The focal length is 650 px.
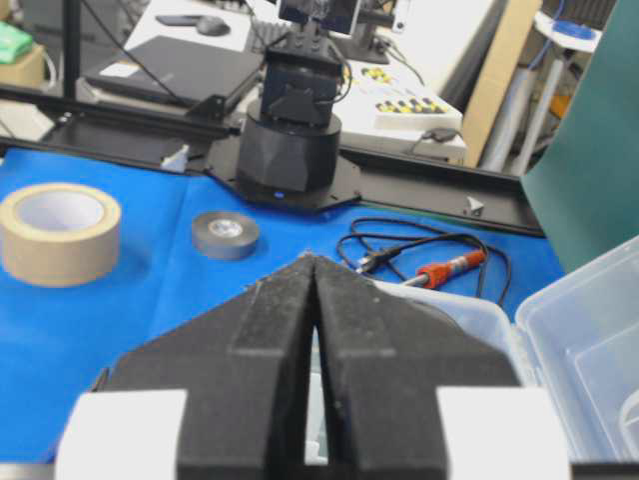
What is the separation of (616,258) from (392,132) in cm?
76.6

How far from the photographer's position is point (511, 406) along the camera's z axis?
8.2 cm

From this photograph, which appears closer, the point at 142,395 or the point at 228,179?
the point at 142,395

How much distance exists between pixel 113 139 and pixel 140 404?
0.844 meters

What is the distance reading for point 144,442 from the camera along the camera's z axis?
0.079 metres

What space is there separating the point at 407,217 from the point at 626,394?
0.377 metres

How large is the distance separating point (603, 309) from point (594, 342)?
0.097ft

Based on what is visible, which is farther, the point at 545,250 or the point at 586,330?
the point at 545,250

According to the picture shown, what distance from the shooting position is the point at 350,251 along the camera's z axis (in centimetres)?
73.1

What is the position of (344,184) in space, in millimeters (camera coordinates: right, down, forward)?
(38, -84, 843)

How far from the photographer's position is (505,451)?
0.259ft

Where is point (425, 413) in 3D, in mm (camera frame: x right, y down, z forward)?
(14, 21, 81)

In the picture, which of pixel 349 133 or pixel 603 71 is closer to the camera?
pixel 603 71

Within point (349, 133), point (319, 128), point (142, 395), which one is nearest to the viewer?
point (142, 395)

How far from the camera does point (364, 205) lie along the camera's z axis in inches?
32.86

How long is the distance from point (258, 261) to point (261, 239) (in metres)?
0.045

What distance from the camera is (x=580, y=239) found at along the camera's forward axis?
2.499 feet

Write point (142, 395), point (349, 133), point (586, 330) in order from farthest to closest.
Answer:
point (349, 133)
point (586, 330)
point (142, 395)

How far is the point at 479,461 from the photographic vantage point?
79mm

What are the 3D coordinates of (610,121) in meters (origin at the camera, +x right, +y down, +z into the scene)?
(0.333, -0.144, 0.731)

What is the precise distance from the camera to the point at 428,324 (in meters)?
0.107

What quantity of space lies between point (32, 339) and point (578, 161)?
642mm

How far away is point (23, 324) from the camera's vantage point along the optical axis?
1.772 feet
